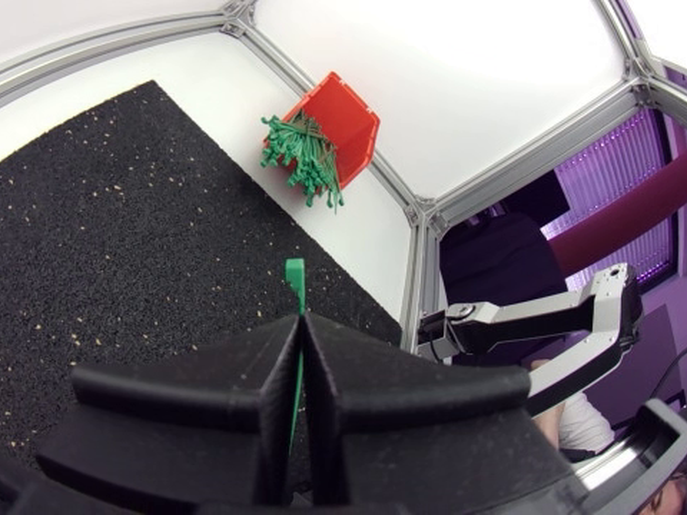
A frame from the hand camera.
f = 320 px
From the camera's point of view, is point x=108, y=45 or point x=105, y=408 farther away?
point x=108, y=45

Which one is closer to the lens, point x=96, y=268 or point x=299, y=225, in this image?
point x=96, y=268

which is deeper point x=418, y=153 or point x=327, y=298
point x=418, y=153

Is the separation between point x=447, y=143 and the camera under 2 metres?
yes

